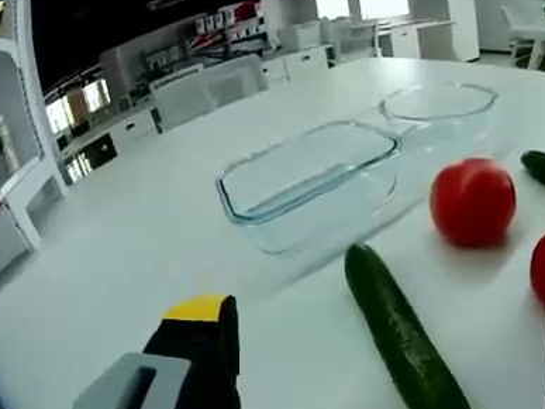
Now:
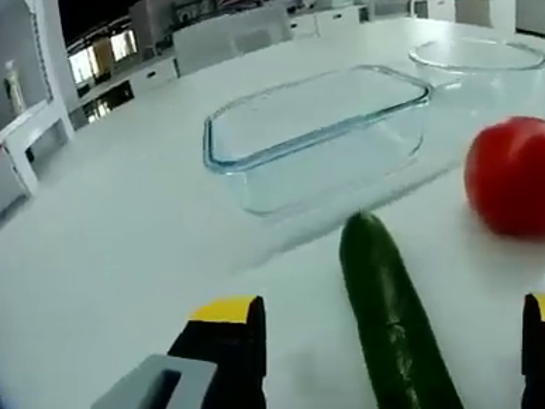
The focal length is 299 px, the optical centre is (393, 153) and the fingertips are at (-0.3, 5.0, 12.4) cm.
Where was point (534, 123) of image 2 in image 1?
[478, 162]
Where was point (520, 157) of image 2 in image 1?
[469, 189]
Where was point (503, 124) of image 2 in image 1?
[454, 166]
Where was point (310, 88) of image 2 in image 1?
[300, 144]
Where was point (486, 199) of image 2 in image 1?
[448, 223]
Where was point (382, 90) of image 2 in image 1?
[359, 143]
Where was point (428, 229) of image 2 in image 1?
[408, 250]
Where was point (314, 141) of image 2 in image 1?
[314, 194]
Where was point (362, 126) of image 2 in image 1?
[349, 177]
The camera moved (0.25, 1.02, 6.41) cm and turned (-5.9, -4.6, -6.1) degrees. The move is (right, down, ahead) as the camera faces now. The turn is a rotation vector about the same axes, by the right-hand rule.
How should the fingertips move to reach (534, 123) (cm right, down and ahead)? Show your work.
Match in image 1: (478, 162)
Lens distortion: too large to triangulate
Depth by eye ~ 16.7 cm
Right of the camera ~ 8.6 cm
Down from the camera ~ -1.8 cm
From the fingertips = (right, down, depth) - fingertips = (8.6, -1.8, 16.7) - (-0.3, 5.0, 12.4) = (8.9, -6.8, 4.3) cm
Between the fingers? no
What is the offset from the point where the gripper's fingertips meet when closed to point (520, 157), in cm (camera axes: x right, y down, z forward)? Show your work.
Match in image 1: (469, 189)
Lens distortion: too large to triangulate
Depth by eye ~ 15.3 cm
Right of the camera ~ 7.0 cm
Down from the camera ~ 0.2 cm
From the fingertips = (right, down, depth) - fingertips = (7.0, 0.2, 15.3) - (-0.3, 5.0, 12.4) = (7.3, -4.8, 2.9) cm
Between the fingers? no
